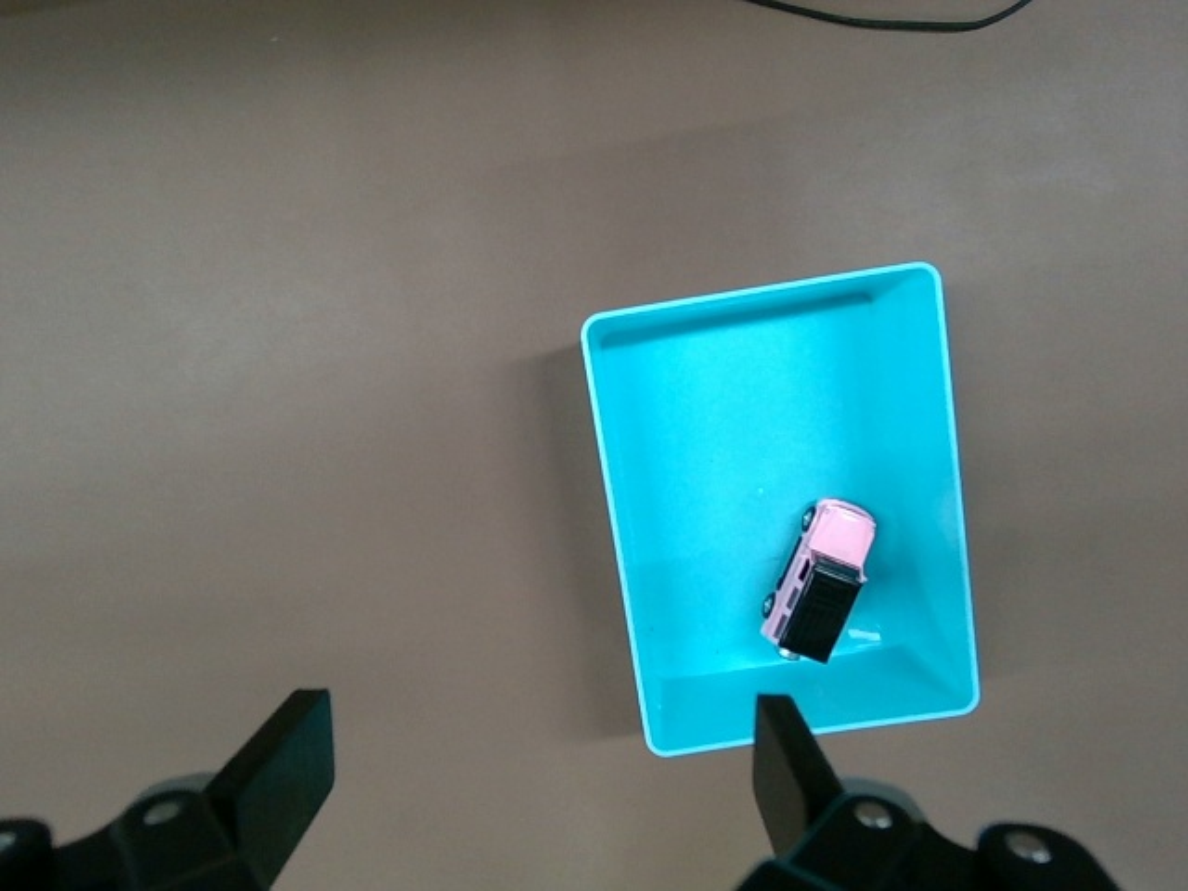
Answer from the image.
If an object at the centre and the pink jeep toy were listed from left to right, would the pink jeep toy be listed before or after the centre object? after
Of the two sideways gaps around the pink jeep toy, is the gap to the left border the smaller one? no
